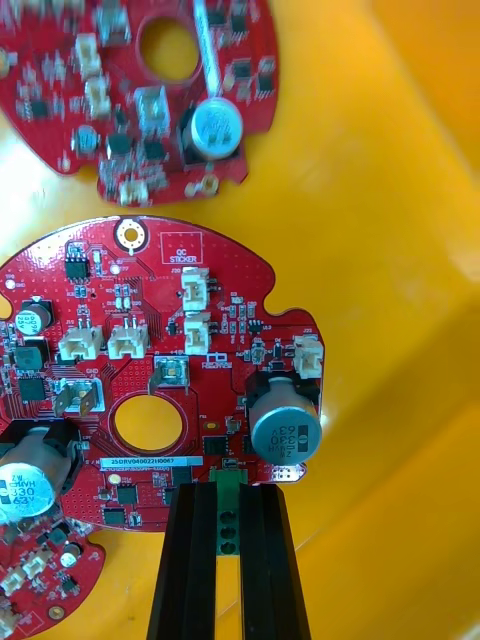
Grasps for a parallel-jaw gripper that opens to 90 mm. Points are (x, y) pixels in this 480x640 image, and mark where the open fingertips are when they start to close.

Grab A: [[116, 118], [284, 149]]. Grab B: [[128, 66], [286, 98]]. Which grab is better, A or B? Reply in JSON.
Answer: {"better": "A", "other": "slips"}

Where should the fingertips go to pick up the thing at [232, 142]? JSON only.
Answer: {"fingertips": [[175, 74], [234, 188]]}

